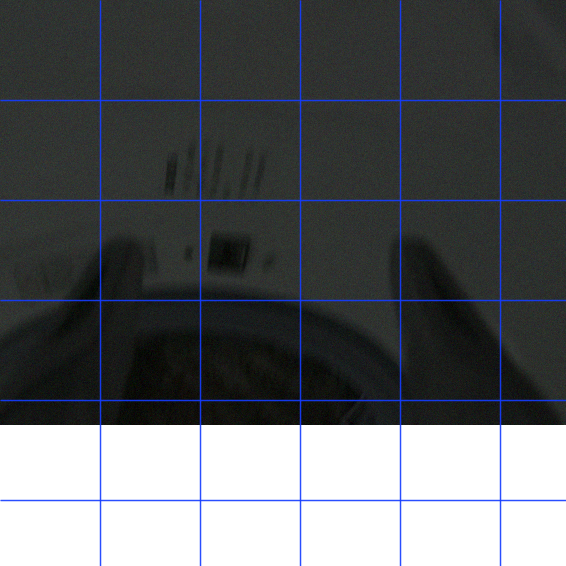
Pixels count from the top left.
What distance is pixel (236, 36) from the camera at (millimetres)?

approximately 355 millimetres

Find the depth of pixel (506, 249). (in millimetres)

approximately 343 millimetres

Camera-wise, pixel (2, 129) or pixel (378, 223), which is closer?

pixel (2, 129)

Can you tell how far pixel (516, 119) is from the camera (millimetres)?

approximately 325 millimetres

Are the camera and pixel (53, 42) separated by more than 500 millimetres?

no

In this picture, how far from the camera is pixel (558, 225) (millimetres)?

approximately 337 millimetres

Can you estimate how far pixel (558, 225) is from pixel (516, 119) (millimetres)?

approximately 62 millimetres

